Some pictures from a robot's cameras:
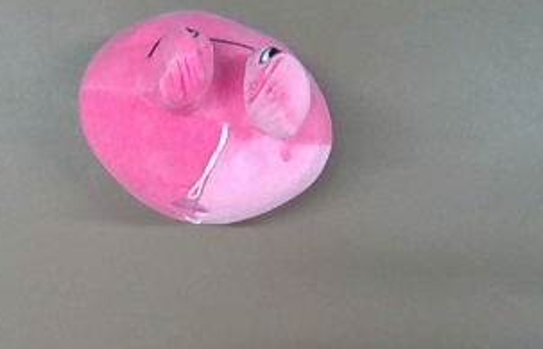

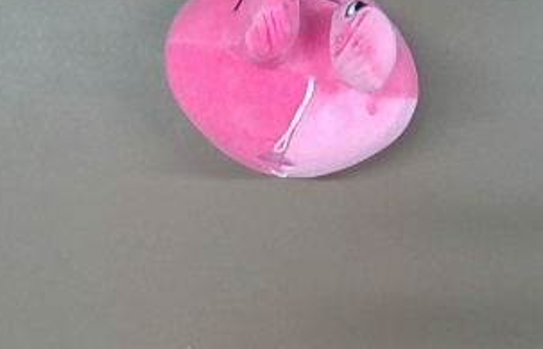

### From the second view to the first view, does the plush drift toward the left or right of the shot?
Left.

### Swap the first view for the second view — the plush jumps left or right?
Right.

